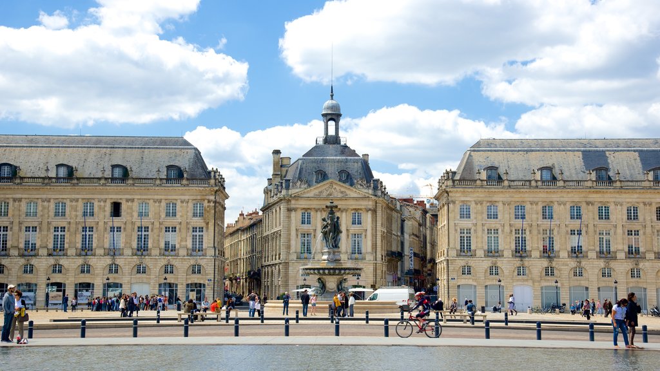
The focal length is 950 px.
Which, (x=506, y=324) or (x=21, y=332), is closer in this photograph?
(x=21, y=332)

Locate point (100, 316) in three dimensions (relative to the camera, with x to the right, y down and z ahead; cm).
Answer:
(-1328, 760, 5491)

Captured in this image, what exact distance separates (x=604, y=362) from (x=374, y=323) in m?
19.2

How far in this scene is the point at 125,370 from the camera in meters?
23.1

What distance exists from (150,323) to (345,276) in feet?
61.3

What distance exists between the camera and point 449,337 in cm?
3438

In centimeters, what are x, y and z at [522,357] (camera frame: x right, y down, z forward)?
(544, 487, 2677)

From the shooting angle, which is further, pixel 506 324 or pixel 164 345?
pixel 506 324

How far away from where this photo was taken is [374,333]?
3641cm

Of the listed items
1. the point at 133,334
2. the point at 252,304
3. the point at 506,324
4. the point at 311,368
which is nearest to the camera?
the point at 311,368

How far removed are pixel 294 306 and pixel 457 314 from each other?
13175 millimetres

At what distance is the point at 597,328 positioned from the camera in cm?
4300

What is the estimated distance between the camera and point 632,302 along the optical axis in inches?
1185

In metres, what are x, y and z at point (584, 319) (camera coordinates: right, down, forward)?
(15.81, 8.30, 58.75)

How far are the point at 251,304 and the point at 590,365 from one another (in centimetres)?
2903

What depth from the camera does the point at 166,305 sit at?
74625 mm

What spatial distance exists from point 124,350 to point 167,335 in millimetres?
6970

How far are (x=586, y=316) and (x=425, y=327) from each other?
2564cm

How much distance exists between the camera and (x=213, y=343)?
30375 millimetres

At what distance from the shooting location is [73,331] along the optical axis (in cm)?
3934

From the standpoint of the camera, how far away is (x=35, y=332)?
1523 inches

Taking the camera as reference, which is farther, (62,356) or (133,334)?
(133,334)

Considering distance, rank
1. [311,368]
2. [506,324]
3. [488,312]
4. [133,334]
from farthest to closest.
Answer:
[488,312]
[506,324]
[133,334]
[311,368]
